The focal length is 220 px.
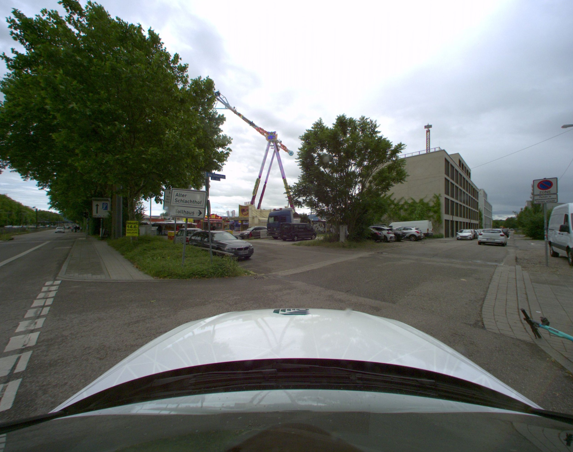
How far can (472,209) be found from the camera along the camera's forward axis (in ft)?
192

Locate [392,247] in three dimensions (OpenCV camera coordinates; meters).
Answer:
(7.51, 1.51, 15.46)

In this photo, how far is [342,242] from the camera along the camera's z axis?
1610 cm

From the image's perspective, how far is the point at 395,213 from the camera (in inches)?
1602

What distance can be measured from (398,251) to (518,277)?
22.2ft

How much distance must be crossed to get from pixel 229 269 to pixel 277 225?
1806cm

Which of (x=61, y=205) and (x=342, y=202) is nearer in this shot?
(x=342, y=202)

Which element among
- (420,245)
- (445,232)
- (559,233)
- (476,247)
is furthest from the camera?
(445,232)

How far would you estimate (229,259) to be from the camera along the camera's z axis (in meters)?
7.83

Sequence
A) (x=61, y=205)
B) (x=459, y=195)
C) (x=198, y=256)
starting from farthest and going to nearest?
(x=61, y=205) > (x=459, y=195) > (x=198, y=256)

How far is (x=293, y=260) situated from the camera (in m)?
10.5

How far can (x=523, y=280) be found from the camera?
6.09 meters

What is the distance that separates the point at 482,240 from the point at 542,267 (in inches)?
547

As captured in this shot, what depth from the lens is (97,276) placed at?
22.4 ft

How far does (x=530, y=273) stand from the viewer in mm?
6949

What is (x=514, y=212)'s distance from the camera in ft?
226

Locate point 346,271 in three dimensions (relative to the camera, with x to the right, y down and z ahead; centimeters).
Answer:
(213, 161, 778)

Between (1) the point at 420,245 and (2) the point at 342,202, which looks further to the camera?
(1) the point at 420,245

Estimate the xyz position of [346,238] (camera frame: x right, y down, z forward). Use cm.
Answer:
(457, 93, 1659)

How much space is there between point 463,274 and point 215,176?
9.07 meters

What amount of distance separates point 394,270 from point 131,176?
512 inches

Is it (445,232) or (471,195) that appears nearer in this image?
(445,232)

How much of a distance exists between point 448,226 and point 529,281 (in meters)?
38.7
